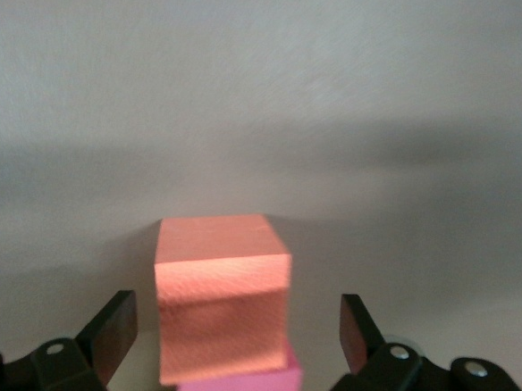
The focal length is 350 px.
Q1. Does the robot need to move its hand up or down, as its camera sees things, to point at the orange-red block?
A1. Up

